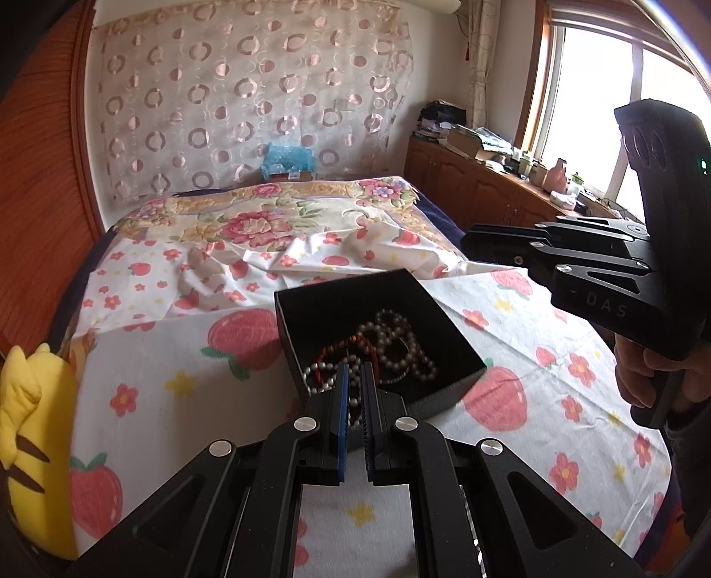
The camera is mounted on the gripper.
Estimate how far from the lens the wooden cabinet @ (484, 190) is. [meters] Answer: Roughly 1.420 m
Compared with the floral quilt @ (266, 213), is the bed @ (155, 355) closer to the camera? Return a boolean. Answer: True
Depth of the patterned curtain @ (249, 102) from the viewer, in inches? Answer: Roughly 53.0 in
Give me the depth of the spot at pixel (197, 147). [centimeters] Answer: Roughly 139.6 cm
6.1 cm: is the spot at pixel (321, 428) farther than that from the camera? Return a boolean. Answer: True
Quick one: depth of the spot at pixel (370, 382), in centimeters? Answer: Roughly 10.3 cm
